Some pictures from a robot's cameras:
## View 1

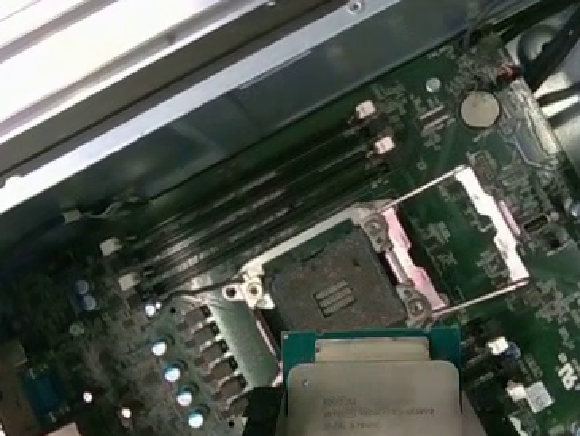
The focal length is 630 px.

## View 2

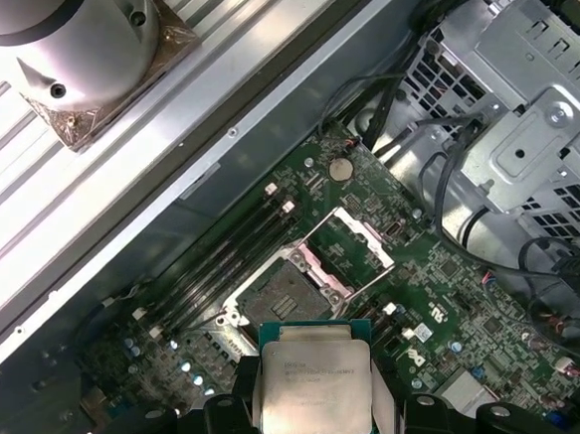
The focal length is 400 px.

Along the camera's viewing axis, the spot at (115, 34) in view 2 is 315 mm out.
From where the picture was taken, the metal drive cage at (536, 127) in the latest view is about 253 mm away.
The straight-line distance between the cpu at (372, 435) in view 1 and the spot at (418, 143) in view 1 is 202 mm.
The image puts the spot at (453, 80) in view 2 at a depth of 283 mm.
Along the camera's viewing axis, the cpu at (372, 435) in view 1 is 156 mm out.
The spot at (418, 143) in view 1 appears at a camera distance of 330 mm.
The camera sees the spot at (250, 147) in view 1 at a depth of 336 mm.
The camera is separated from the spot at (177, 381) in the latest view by 326 mm.
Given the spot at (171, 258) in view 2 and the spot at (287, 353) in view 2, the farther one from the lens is the spot at (171, 258) in view 2.
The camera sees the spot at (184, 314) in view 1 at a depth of 336 mm.
